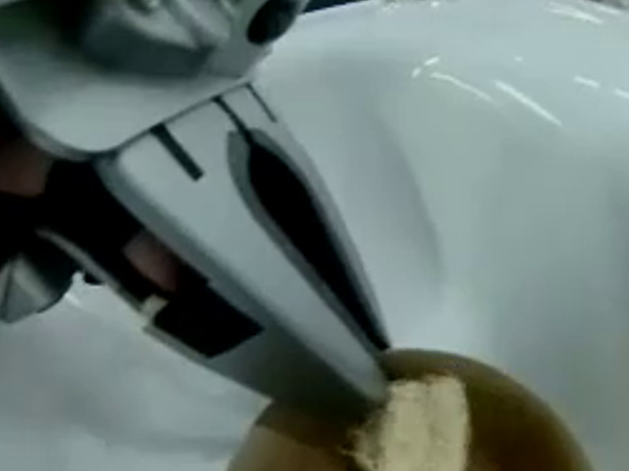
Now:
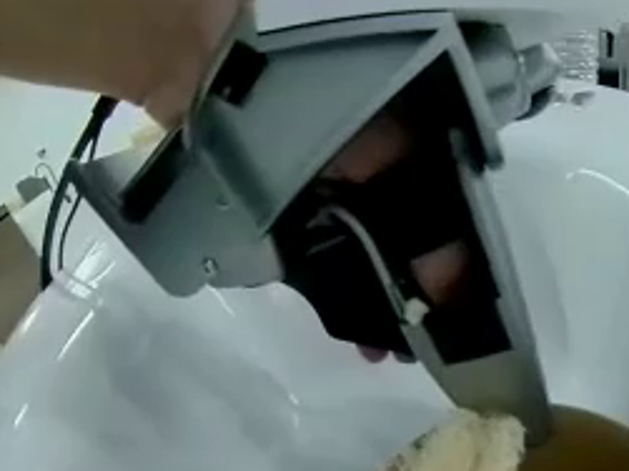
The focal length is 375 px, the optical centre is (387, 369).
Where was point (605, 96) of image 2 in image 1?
out of view
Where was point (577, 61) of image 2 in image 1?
out of view
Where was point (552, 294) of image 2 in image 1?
[419, 214]
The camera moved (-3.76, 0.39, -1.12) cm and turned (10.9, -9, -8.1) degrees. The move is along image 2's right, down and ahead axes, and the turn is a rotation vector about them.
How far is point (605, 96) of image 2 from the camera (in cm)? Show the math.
In image 1: out of view, so can't triangulate
Estimated depth: about 21.4 cm
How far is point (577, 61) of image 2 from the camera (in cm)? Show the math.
In image 1: out of view, so can't triangulate
Estimated depth: about 19.7 cm
